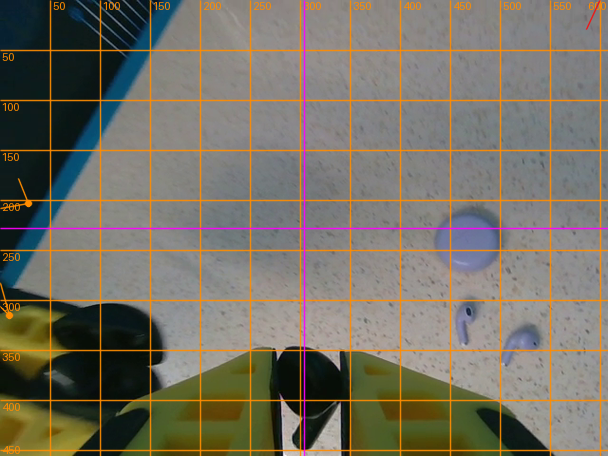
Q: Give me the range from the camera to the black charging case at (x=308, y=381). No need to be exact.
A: It's roughly 84 millimetres from the lens.
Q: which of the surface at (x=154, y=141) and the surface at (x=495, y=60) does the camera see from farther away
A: The surface at (x=154, y=141) is the farther one.
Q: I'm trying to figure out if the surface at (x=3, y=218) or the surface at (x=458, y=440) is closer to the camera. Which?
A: The surface at (x=458, y=440) is in front.
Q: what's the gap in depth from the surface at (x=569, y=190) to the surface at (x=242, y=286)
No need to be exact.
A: That's about 101 millimetres.
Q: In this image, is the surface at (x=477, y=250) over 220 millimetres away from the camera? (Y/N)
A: Y
